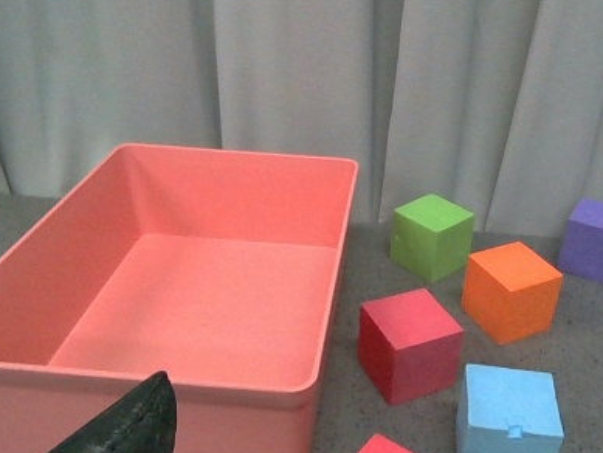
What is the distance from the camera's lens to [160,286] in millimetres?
614

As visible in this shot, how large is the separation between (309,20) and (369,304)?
0.310m

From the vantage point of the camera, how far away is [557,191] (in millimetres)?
664

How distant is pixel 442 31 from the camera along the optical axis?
60.8 centimetres

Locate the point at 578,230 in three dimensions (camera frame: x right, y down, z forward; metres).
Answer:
(0.281, 0.003, 0.602)

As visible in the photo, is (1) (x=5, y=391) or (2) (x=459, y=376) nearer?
(1) (x=5, y=391)

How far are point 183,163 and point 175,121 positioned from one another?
0.088 metres

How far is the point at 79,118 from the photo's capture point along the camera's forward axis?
2.494 ft

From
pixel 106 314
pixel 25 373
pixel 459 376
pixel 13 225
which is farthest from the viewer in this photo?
pixel 13 225

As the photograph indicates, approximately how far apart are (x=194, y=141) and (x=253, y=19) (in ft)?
0.531

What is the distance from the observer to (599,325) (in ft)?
1.819

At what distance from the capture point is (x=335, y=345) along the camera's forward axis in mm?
534

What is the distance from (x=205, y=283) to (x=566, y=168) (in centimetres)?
39.9

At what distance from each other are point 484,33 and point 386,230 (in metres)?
0.236

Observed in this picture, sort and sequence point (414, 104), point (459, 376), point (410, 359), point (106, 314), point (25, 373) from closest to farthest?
1. point (25, 373)
2. point (410, 359)
3. point (459, 376)
4. point (106, 314)
5. point (414, 104)

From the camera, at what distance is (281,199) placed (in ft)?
2.158

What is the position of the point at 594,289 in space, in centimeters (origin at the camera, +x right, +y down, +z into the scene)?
(30.3, 6.4, 60.7)

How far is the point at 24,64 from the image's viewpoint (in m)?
0.742

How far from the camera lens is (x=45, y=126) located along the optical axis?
773mm

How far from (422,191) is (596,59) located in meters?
0.222

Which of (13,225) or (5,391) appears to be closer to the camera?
(5,391)

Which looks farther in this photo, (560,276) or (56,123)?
(56,123)

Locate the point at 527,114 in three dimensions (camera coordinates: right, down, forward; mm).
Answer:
(232, -115, 623)
